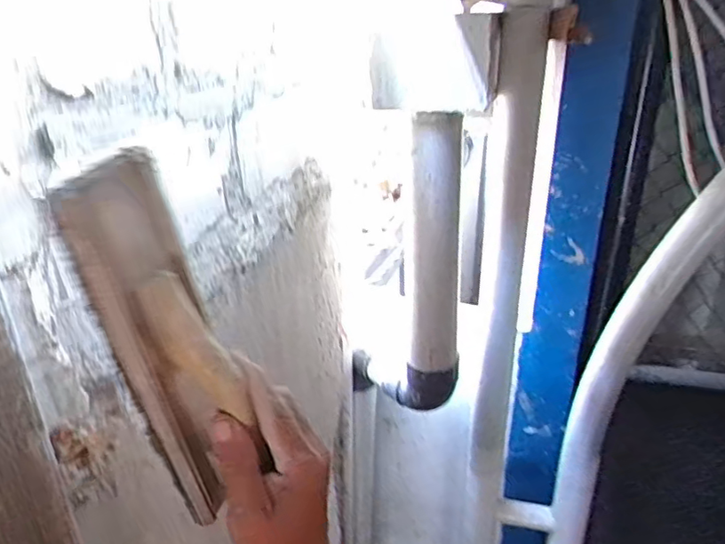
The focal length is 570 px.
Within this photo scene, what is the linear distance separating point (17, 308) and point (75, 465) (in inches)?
6.10

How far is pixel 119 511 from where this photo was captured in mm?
566

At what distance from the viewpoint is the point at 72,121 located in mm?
484

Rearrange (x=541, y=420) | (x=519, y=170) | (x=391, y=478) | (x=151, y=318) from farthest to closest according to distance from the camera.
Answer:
(x=391, y=478)
(x=541, y=420)
(x=519, y=170)
(x=151, y=318)

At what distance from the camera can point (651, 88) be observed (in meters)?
1.149

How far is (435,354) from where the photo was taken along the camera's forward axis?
1.227 meters

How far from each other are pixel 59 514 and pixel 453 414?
51.43 inches

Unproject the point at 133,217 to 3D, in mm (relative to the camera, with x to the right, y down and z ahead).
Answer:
(-133, -32, 329)

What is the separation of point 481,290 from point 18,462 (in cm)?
109.3

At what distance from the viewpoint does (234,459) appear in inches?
14.33

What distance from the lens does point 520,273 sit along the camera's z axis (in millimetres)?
1367

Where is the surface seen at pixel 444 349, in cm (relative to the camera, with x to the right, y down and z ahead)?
(17.9, 16.9, 123.4)

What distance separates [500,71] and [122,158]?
92.8 centimetres

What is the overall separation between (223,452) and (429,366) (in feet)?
2.951

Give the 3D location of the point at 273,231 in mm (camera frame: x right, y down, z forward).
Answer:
(-136, -62, 862)

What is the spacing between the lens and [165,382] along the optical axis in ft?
1.211

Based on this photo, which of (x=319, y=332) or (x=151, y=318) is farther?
(x=319, y=332)

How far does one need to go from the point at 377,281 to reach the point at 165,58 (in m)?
1.220

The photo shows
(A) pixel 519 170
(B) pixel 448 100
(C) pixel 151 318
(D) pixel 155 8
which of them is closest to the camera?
(C) pixel 151 318

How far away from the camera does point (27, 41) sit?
42.9 centimetres

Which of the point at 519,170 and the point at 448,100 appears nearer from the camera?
the point at 448,100

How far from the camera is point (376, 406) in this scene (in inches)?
64.45

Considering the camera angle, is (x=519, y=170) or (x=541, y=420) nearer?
(x=519, y=170)
